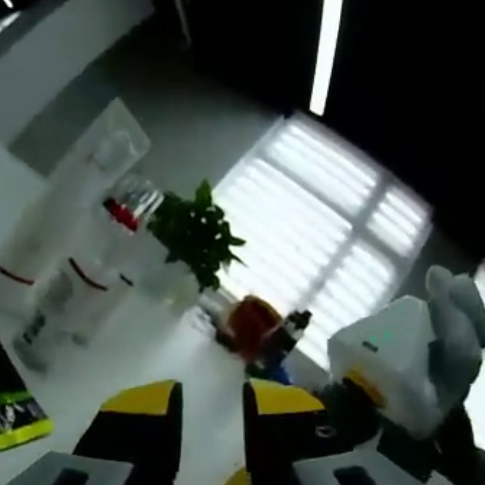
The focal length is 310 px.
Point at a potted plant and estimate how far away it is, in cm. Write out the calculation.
Pixel: (193, 226)
Edges: (169, 192), (218, 272)
Size in the image = √((218 − 169)² + (272 − 192)²) = 94 px
Actual size ≈ 30.5 cm
Depth = focal length × actual size ÷ size in the image = 310 × 30.5 ÷ 94 = 100.6 cm
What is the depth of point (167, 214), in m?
0.989
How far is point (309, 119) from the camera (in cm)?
265.1
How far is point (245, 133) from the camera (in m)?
2.655
